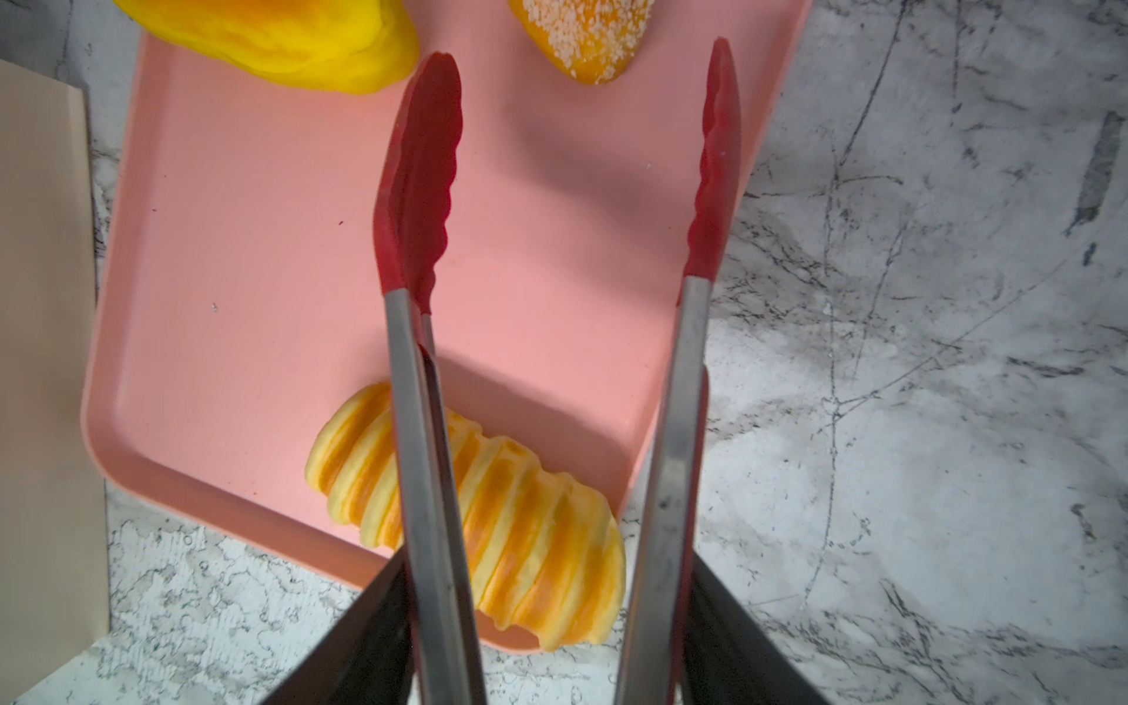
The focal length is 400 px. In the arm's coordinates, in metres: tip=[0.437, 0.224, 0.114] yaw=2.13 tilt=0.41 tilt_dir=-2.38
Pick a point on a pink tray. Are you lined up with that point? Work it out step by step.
Pink tray: pixel (241, 331)
Where the gripper would land: (560, 436)
Offset right in the image ≈ -0.161 m
Offset up in the image ≈ 0.046 m
Image right, in the arm's axes = (cos(yaw), sin(yaw)) = (cos(2.13), sin(2.13)) = (-0.531, 0.848)
Image up, in the arm's axes = (-sin(yaw), cos(yaw)) = (-0.848, -0.531)
Move = offset right · image right + offset up · image up = -0.161 · (-0.531, 0.848) + 0.046 · (-0.848, -0.531) = (0.046, -0.161) m
New position = tip + move = (0.437, 0.224) + (0.046, -0.161) = (0.483, 0.063) m
Length of the move = √(0.046² + (-0.161)²) = 0.167 m
Lined up (within 0.02 m)? 0.167 ≥ 0.02, so no
